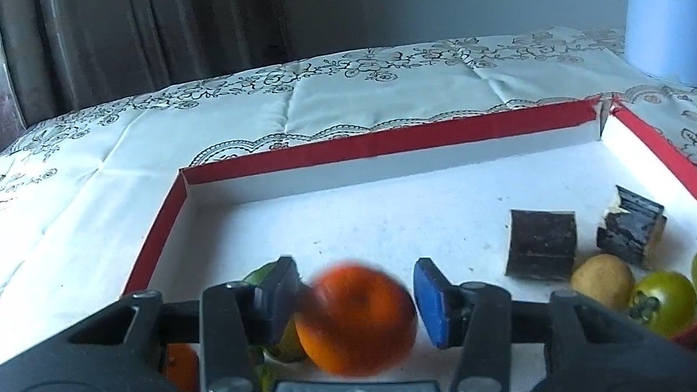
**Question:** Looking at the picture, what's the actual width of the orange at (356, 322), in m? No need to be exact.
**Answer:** ~0.04 meters.

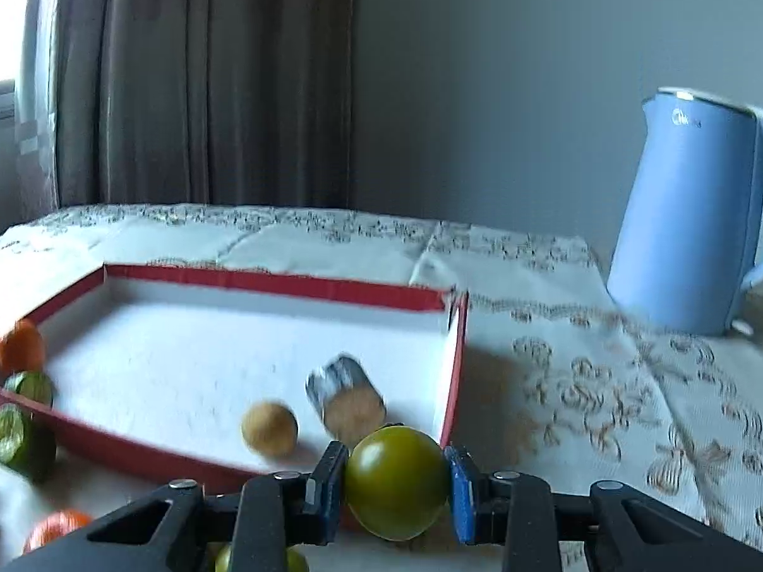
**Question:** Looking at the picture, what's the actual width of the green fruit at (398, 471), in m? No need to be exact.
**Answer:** ~0.03 meters.

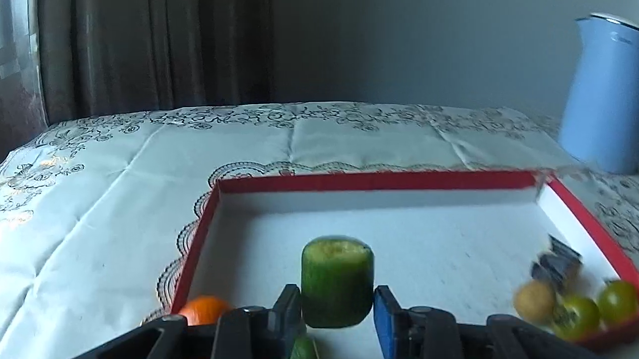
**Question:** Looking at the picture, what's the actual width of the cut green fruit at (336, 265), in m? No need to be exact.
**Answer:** ~0.03 meters.

